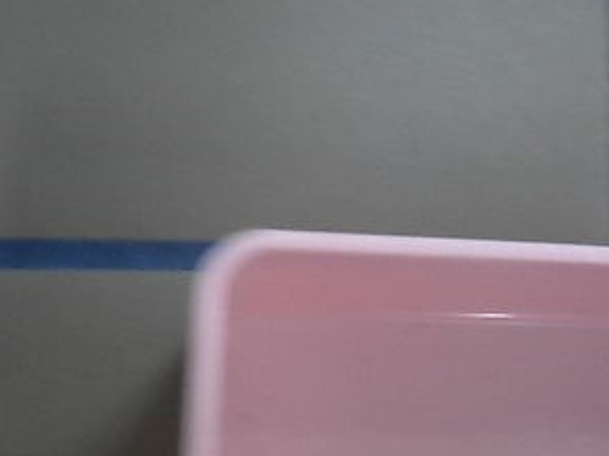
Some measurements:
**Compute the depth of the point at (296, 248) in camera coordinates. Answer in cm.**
21 centimeters

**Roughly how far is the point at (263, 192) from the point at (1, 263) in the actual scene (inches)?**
3 inches

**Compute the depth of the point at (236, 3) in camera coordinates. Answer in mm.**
331 millimeters

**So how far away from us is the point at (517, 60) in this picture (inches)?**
14 inches

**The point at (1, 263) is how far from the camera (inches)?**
12 inches

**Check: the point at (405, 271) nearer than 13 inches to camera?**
yep

